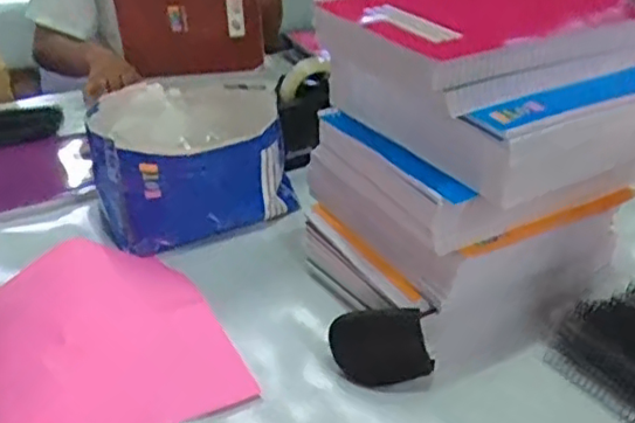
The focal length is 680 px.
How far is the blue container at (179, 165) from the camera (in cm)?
80.0
